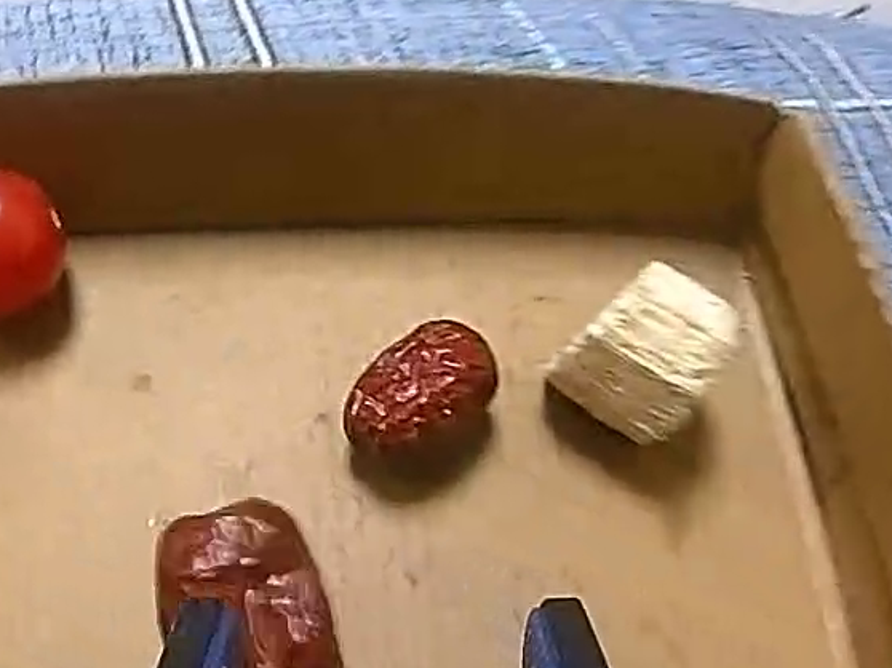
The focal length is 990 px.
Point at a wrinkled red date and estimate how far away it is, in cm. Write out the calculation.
Location: (430, 390)
Edge pixels: (350, 442), (490, 349)
Span in pixels = √((490 - 350)² + (442 - 349)²) = 168 px
Real span ≈ 2.9 cm
Depth = focal length × real span / span in pixels = 990 × 2.9 / 168 = 17.1 cm
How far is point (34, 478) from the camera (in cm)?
16.9
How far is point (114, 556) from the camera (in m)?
0.163
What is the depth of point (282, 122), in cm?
18.5
